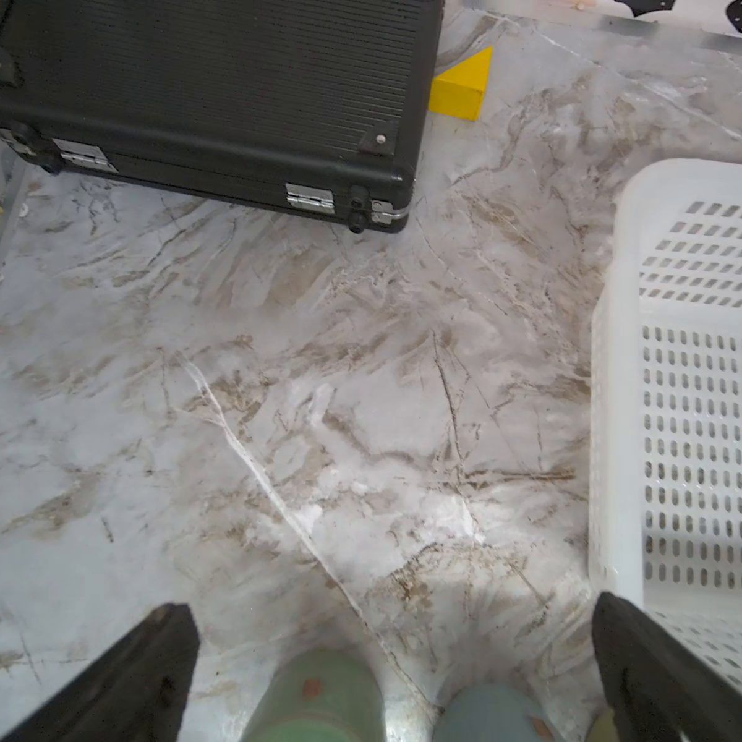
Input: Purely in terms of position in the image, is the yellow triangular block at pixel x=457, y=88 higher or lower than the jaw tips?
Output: The yellow triangular block at pixel x=457, y=88 is higher in the image.
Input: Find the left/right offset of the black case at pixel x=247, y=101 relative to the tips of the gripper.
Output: I'd say 9.7 centimetres left.
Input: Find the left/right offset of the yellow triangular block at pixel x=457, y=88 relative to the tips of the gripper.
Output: I'd say 4.9 centimetres right.
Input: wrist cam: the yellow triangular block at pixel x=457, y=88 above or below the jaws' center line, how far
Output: Go 13.4 centimetres up.
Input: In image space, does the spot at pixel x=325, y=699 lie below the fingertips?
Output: Yes.
